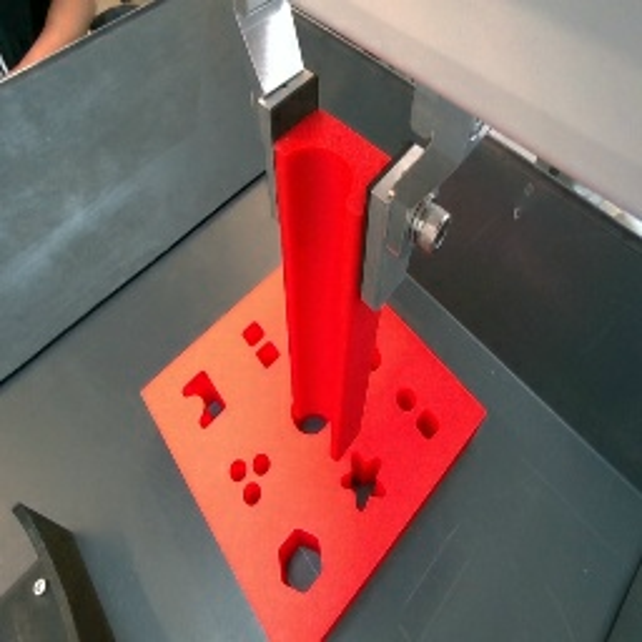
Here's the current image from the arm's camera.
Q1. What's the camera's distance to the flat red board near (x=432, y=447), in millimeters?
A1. I'd say 339 mm.

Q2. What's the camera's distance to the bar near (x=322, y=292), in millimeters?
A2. I'd say 161 mm.

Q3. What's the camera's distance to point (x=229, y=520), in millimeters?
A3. I'd say 320 mm.

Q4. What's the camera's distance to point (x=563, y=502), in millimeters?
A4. I'd say 361 mm.

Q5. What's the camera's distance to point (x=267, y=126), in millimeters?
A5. I'd say 127 mm.

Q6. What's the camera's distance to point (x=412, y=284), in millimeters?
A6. I'd say 475 mm.

